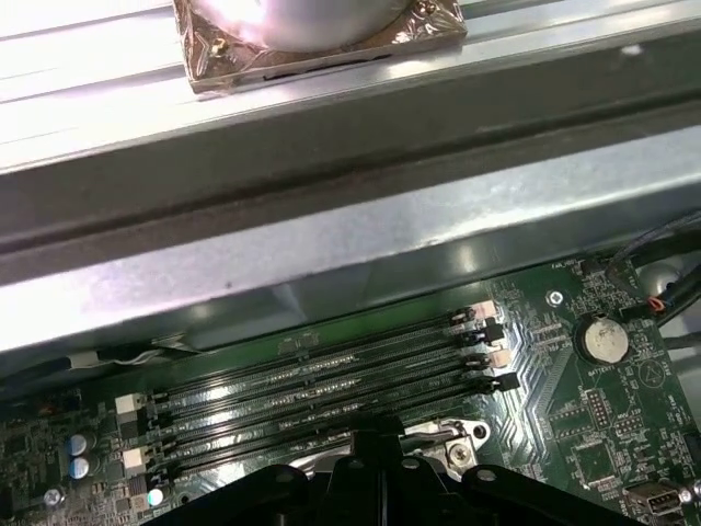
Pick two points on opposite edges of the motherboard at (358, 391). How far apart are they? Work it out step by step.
Physical span ≈ 28.0 cm
Edge pixels: (50, 392), (681, 391)
Span in the image = √((681 - 50)² + (392 - 391)²) = 631 px
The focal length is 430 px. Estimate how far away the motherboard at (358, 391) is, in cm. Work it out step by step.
Depth = focal length × physical span / span in the image = 430 × 28.0 / 631 = 19.1 cm
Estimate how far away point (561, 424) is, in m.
0.191
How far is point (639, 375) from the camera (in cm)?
19.7
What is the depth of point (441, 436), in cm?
18.4
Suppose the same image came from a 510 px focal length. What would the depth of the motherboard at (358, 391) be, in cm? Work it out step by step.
Depth = focal length × physical span / span in the image = 510 × 28.0 / 631 = 22.6 cm
